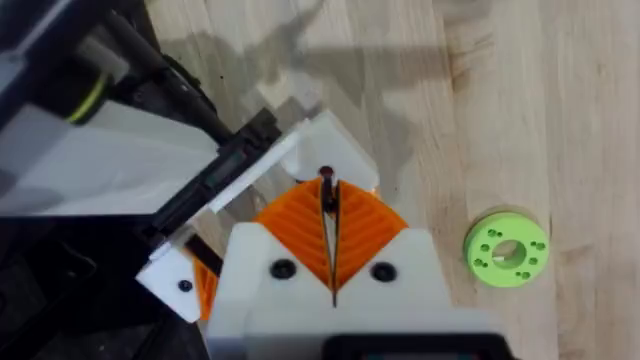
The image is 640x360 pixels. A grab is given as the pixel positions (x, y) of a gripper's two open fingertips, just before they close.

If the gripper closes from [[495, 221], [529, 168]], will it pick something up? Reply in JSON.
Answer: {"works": false, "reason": "finger_hits_object"}

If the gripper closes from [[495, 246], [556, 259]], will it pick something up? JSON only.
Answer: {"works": true}

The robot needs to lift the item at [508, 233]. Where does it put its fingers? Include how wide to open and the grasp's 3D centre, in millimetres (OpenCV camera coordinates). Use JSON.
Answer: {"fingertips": [[504, 243], [540, 216]], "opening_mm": 49, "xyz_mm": [225, 64, 416]}

